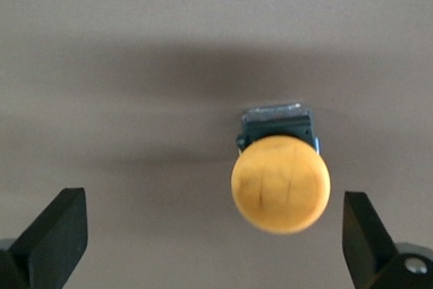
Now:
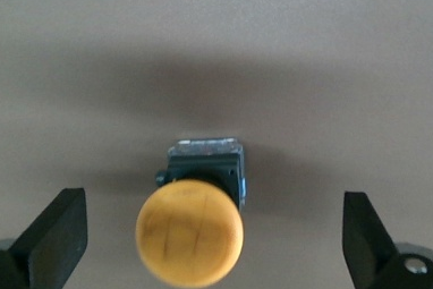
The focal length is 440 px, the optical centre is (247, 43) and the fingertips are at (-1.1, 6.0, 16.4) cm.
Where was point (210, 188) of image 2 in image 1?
[296, 141]
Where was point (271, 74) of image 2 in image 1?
[331, 40]
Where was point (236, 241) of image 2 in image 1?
[325, 186]
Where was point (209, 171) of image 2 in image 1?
[285, 131]
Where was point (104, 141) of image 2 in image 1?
[180, 117]
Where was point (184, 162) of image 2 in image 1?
[259, 126]
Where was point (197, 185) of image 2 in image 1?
[284, 139]
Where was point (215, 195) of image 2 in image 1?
[302, 147]
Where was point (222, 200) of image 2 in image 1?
[308, 150]
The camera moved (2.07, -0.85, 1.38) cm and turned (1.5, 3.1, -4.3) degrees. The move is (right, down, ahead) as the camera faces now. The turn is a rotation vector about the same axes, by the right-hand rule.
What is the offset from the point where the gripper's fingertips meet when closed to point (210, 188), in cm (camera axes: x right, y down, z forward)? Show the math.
Match in image 1: (296, 141)
Lens distortion: small
Corrected for the turn = (296, 141) rotated by (-1.5, -3.1, 4.3) degrees = (264, 155)
Parallax in x = 264 − 210 = 54 px
Pixels from centre = 264 − 247 = 17 px
Depth = (focal length × move right − pixels from centre × move ahead) ÷ parallax = (440 × 2.07 − 17 × 1.38) ÷ 54 = (910.8 − 23.46) ÷ 54 = 887.34 ÷ 54 = 16.4 cm
Right of the camera = (x − centre x) × depth ÷ focal length = (210 − 247) × 16.4 ÷ 440 = -1.4 cm
Down from the camera = (y − centre y) × depth ÷ focal length = (188 − 43) × 16.4 ÷ 440 = 5.4 cm
Offset = (right, down, depth) − fingertips = (-1.4, 5.4, 16.4) − (-1.1, 6.0, 16.4) = (-0.3, -0.6, 0.0) cm
Between the fingers? yes
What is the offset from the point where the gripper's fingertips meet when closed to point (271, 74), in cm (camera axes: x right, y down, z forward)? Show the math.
Match in image 1: (331, 40)
Lens distortion: small
Corrected for the turn = (331, 40) rotated by (-1.5, -3.1, 4.3) degrees = (306, 57)
Parallax in x = 306 − 271 = 35 px
Pixels from centre = 306 − 247 = 59 px
Depth = (focal length × move right − pixels from centre × move ahead) ÷ parallax = (440 × 2.07 − 59 × 1.38) ÷ 35 = (910.8 − 81.42) ÷ 35 = 829.38 ÷ 35 = 23.7 cm
Right of the camera = (x − centre x) × depth ÷ focal length = (271 − 247) × 23.7 ÷ 440 = 1.3 cm
Down from the camera = (y − centre y) × depth ÷ focal length = (74 − 43) × 23.7 ÷ 440 = 1.7 cm
Offset = (right, down, depth) − fingertips = (1.3, 1.7, 23.7) − (-1.1, 6.0, 16.4) = (2.4, -4.3, 7.3) cm
Between the fingers? no
